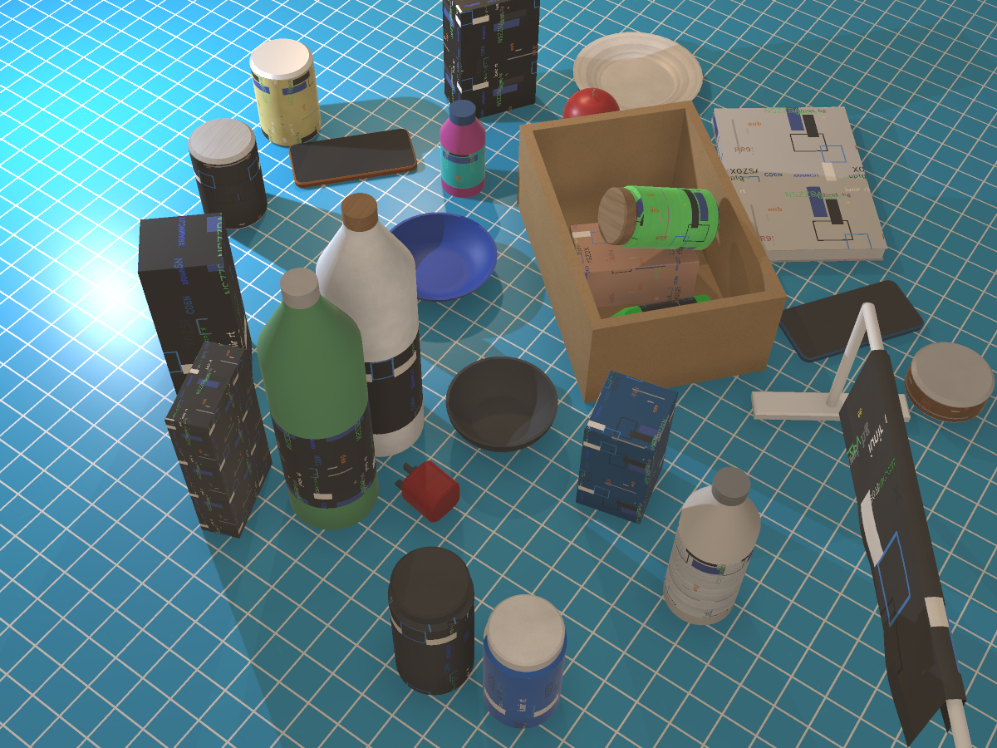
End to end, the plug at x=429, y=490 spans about 0.06 m.
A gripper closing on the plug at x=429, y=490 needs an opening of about 0.04 m.
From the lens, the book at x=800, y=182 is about 1.49 m away.
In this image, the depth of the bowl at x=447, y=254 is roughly 1.43 m.
